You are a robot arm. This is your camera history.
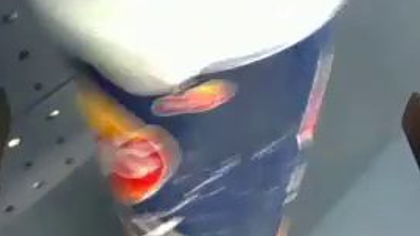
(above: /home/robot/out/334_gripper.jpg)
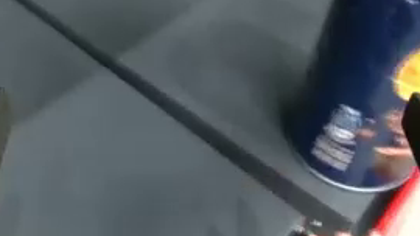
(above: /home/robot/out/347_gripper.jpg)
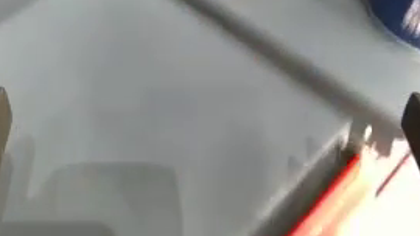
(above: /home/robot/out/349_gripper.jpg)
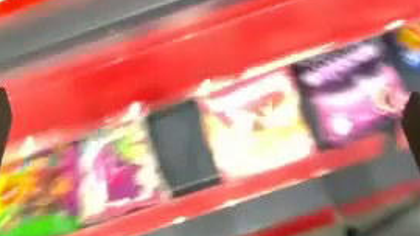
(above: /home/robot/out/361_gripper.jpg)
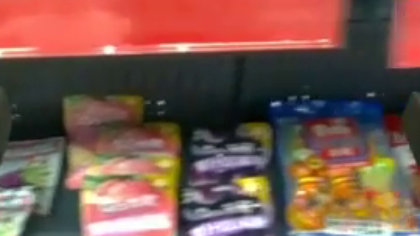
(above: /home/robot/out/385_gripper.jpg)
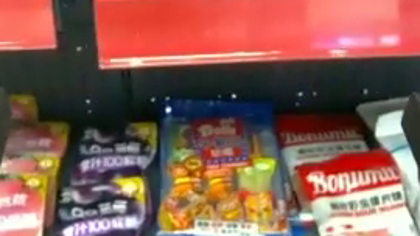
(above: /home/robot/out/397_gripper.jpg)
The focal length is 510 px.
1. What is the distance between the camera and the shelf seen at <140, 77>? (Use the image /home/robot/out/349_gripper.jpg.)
Judging by eye, the shelf seen at <140, 77> is 20.2 centimetres from the camera.
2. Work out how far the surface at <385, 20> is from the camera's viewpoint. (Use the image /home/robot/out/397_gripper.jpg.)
From where the picture was taken, the surface at <385, 20> is about 27.7 centimetres away.
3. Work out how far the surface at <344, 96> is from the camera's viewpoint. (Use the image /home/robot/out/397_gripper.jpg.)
Measured from the camera, the surface at <344, 96> is 78.3 centimetres away.
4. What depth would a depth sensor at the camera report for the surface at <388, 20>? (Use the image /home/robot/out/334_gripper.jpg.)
Relative to the camera, the surface at <388, 20> sits at a depth of 40.0 centimetres.
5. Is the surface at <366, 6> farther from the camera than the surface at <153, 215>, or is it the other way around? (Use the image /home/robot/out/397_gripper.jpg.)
Depth comparison of the surface at <366, 6> and the surface at <153, 215>: the farther is the surface at <153, 215>.
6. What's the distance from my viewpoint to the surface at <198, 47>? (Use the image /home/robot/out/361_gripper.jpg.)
From the lens, the surface at <198, 47> is about 21.4 centimetres away.
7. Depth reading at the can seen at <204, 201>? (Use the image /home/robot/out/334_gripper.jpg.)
The estimated depth of the can seen at <204, 201> from the camera is 14.4 centimetres.
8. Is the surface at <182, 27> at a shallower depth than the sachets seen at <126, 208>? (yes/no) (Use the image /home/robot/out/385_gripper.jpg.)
yes
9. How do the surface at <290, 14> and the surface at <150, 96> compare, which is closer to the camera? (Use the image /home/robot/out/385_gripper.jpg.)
Weighing the surface at <290, 14> against the surface at <150, 96> for camera distance, the nearer is the surface at <290, 14>.
